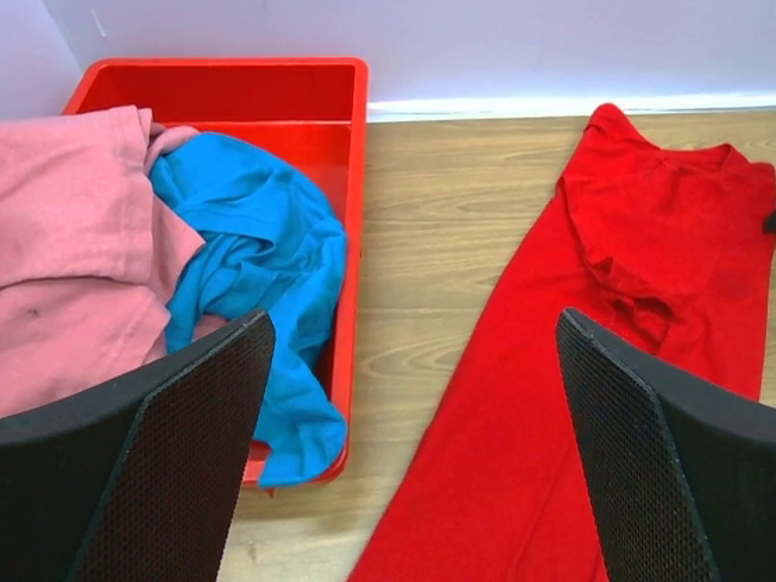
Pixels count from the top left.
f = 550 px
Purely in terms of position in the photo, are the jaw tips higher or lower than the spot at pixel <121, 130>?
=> lower
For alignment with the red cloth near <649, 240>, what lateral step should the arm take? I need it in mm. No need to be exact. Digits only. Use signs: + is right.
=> 217
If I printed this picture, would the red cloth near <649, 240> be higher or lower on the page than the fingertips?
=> higher
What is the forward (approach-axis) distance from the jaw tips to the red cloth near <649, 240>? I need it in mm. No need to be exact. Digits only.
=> 271
